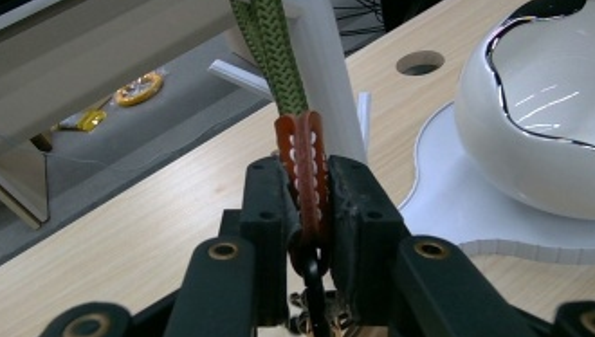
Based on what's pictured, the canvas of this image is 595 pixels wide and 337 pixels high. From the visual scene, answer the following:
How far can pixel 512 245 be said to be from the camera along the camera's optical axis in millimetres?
243

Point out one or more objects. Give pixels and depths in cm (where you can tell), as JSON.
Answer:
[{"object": "white post", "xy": [316, 44], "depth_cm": 14.9}, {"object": "white bowl", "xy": [577, 125], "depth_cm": 27.0}, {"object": "green cord", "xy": [267, 26]}]

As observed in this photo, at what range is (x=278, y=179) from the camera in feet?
0.313

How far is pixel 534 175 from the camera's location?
0.674ft

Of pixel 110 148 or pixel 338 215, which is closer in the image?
pixel 338 215

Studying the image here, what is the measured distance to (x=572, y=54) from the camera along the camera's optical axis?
0.856 ft

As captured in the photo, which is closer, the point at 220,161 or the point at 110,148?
the point at 220,161

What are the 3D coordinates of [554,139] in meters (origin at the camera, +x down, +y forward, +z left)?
(-0.014, 0.189, -0.120)

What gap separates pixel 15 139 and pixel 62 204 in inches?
14.90

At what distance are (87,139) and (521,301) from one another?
2.111 metres

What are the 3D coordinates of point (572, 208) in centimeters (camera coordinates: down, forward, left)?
(2.0, 21.1, -14.2)

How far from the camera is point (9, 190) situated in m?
1.412

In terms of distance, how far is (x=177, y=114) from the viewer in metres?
1.883

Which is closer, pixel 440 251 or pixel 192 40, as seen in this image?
pixel 440 251

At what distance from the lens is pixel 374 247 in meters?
0.079

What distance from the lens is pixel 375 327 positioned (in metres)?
0.083

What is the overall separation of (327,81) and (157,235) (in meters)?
0.247

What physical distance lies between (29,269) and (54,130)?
211.5 cm
